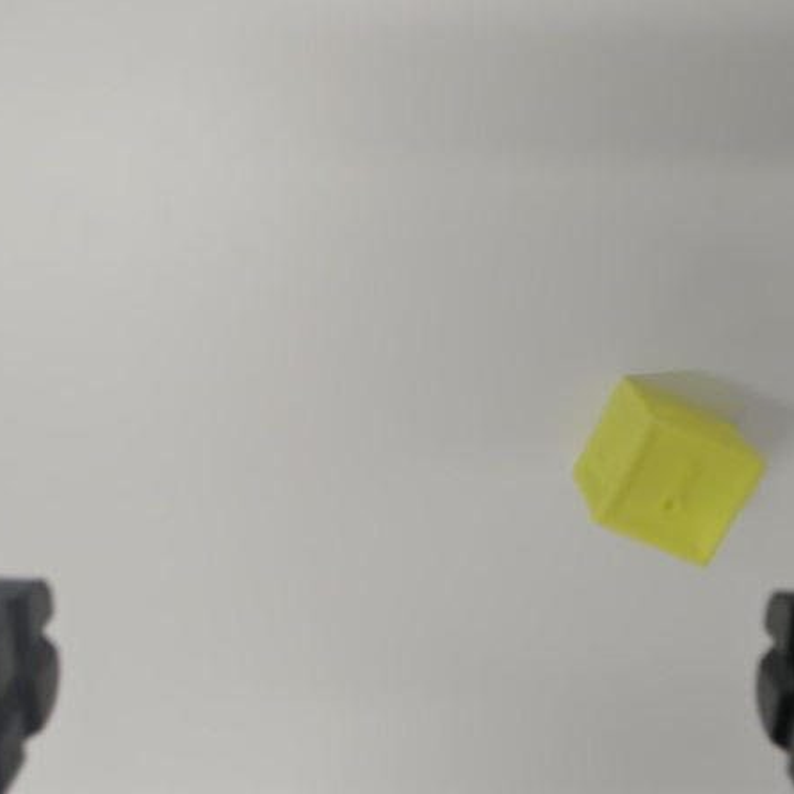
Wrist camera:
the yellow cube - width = 0.071 metres
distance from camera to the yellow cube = 0.379 metres
